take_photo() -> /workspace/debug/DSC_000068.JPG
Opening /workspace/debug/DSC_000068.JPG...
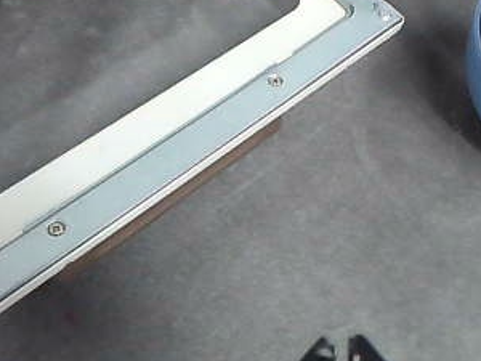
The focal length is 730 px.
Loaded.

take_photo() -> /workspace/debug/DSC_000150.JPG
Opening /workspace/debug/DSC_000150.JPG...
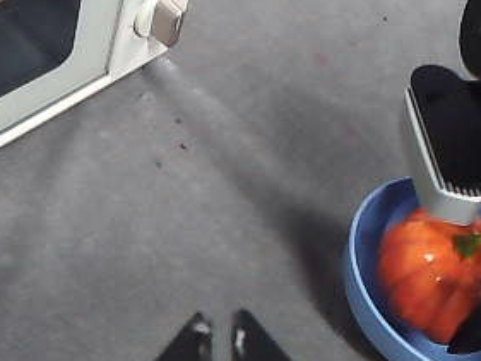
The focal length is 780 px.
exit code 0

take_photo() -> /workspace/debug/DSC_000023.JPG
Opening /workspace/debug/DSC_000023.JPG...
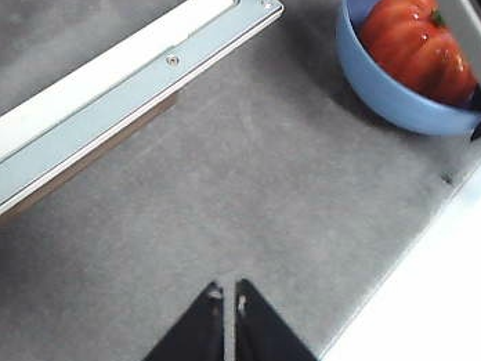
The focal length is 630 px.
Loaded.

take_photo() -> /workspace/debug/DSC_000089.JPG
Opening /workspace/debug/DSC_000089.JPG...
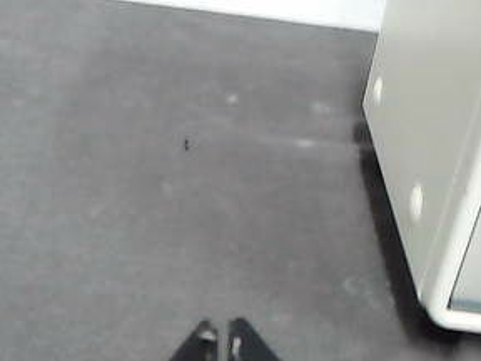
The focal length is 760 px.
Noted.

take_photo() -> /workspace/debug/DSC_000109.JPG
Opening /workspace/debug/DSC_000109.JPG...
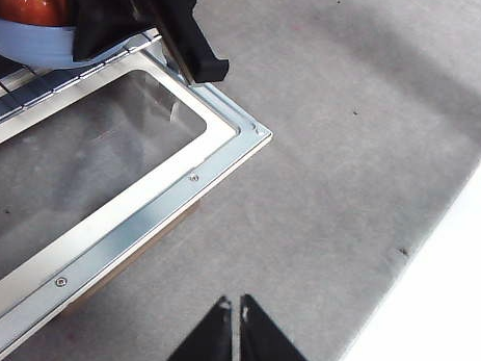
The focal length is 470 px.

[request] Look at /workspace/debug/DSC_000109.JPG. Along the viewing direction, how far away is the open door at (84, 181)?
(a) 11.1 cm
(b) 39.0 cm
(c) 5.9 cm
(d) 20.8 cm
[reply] (b)
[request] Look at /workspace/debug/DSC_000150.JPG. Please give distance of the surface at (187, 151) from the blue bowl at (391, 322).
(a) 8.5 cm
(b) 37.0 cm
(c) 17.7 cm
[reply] (c)
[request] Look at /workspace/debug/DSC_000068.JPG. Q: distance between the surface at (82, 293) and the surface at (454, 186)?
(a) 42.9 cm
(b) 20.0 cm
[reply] (b)
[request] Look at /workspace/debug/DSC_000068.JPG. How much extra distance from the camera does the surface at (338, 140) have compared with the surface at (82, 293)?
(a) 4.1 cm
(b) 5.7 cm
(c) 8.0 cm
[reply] (b)
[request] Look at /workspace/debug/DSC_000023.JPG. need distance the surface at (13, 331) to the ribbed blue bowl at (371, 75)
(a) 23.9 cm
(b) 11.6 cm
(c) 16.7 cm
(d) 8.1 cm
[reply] (a)
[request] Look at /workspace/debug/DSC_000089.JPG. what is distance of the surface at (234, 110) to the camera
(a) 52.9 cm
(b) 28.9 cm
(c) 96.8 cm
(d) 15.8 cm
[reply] (a)
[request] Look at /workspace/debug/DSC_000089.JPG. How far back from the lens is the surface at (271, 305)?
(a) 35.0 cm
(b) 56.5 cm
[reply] (a)
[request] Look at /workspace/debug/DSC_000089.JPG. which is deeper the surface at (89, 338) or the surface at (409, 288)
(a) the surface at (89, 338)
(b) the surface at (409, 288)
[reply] (b)
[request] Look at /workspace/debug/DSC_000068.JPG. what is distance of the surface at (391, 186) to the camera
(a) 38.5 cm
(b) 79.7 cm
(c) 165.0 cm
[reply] (a)
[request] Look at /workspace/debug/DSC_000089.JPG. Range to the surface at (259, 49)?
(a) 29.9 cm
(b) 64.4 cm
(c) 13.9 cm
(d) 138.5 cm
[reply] (b)
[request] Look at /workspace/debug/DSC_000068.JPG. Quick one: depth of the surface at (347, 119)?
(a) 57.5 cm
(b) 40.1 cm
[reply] (b)
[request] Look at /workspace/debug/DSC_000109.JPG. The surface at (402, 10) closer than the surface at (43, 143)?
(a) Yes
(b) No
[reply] (b)
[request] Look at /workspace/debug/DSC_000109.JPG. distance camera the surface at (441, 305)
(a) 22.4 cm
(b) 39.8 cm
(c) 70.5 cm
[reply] (b)
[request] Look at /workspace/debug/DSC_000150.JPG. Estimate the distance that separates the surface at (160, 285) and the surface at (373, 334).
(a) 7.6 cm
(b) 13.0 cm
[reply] (b)
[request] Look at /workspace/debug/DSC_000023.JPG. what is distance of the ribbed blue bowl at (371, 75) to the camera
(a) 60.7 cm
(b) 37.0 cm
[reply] (b)
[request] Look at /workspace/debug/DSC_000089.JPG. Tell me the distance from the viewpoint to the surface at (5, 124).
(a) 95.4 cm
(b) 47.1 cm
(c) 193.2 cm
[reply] (b)
